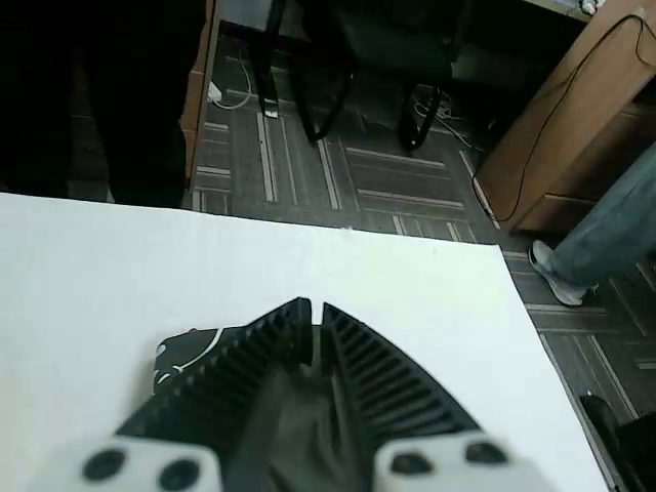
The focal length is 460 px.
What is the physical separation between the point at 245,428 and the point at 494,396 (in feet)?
1.492

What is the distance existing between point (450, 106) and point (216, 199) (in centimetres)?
143.5

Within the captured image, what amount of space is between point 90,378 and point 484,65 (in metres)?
2.237

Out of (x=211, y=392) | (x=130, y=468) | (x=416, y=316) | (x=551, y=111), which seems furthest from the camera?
(x=551, y=111)

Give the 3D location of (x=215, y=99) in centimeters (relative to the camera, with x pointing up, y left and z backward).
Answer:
(56.9, 47.6, -180.1)

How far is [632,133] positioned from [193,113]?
141.2 centimetres

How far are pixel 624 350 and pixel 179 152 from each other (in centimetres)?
170.7

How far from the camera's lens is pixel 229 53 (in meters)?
2.040

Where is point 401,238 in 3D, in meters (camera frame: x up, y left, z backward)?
(0.010, -0.080, -0.586)

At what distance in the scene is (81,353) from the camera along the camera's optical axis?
1.235ft

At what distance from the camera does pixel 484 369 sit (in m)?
0.502

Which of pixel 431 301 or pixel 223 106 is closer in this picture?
pixel 431 301

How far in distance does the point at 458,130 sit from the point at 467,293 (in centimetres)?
187.0

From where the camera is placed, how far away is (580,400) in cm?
152.7

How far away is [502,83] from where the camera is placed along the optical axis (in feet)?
7.430

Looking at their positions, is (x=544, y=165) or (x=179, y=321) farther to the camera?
(x=544, y=165)

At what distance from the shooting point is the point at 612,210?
1562mm

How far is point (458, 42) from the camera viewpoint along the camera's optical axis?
1825 millimetres

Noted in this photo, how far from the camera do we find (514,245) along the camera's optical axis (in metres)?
1.898

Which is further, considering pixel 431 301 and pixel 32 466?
pixel 431 301

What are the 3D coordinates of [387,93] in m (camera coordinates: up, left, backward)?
(0.739, -0.240, -2.241)

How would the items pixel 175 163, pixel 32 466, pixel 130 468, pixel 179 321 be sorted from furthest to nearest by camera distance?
pixel 175 163 > pixel 179 321 > pixel 32 466 > pixel 130 468

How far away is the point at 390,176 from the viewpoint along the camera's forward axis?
73.47 inches
